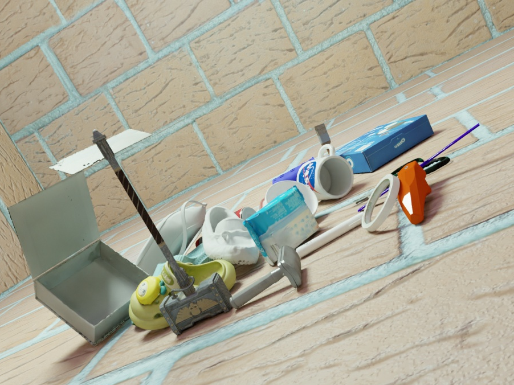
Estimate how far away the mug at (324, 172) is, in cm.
113.3
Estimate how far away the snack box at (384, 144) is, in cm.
130.9
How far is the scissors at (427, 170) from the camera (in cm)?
97.1
